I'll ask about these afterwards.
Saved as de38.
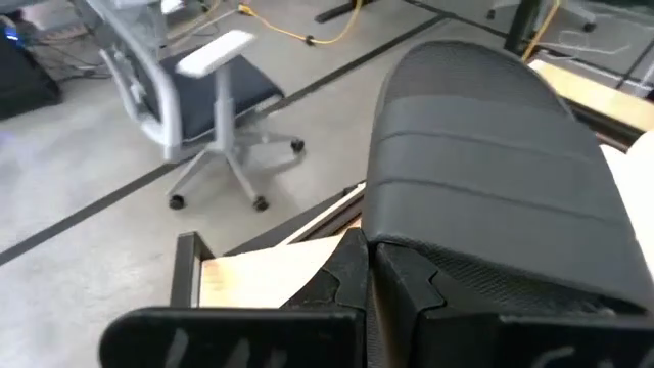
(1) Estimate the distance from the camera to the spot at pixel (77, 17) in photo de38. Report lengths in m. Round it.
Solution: 2.3 m
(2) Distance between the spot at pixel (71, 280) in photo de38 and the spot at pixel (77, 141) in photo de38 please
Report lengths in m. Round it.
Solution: 0.9 m
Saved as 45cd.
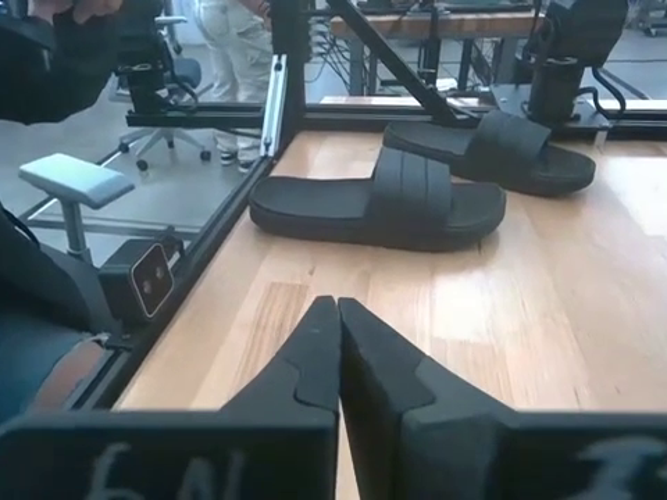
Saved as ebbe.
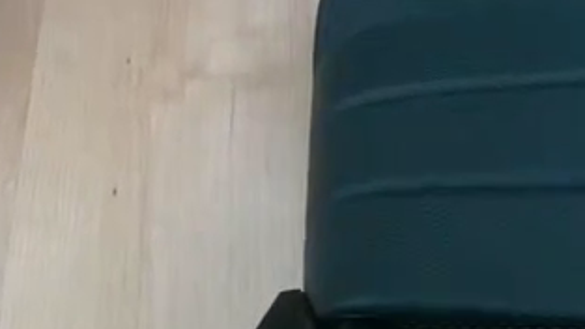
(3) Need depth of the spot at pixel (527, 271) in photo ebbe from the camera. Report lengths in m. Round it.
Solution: 0.1 m
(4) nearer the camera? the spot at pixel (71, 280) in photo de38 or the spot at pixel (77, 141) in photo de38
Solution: the spot at pixel (71, 280) in photo de38
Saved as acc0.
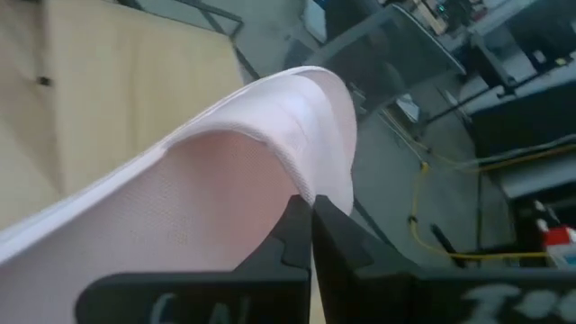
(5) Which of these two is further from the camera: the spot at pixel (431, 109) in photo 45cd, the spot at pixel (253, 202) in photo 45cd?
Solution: the spot at pixel (431, 109) in photo 45cd
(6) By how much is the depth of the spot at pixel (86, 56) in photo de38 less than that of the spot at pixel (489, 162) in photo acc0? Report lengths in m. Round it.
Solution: 1.5 m
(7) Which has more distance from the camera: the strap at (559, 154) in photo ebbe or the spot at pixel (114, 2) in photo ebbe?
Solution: the spot at pixel (114, 2) in photo ebbe
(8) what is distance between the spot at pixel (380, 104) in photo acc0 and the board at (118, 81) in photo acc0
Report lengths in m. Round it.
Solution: 1.3 m
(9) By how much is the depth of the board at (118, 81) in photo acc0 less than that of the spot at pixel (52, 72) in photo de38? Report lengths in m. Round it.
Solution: 1.9 m
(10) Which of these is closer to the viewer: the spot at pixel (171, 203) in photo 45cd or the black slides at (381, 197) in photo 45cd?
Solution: the black slides at (381, 197) in photo 45cd
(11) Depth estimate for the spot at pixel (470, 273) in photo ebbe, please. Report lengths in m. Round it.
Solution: 0.1 m
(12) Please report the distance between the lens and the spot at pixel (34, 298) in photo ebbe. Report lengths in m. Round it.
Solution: 0.2 m
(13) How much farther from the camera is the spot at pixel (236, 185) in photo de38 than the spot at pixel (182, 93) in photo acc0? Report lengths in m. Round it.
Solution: 1.2 m
